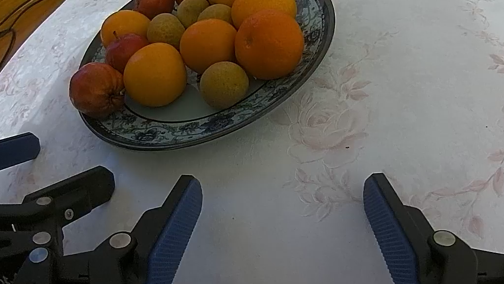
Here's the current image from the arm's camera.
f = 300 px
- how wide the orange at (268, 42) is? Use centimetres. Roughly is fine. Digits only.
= 3
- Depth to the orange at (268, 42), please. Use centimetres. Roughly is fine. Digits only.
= 14
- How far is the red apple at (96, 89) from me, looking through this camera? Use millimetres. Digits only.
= 136
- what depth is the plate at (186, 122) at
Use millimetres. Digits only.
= 151
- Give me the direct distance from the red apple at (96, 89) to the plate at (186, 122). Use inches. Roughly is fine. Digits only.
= 2
